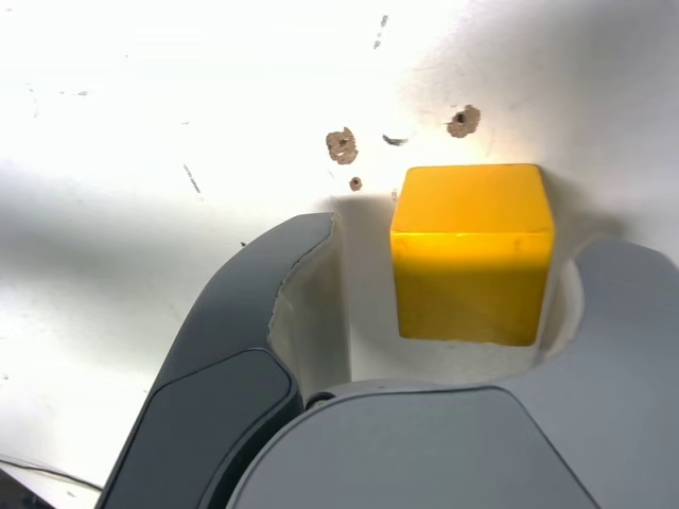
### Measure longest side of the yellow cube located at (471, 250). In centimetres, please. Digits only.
5.3

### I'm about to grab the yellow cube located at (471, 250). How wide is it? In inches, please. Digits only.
1.5

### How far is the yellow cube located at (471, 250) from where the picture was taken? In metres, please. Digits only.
0.099

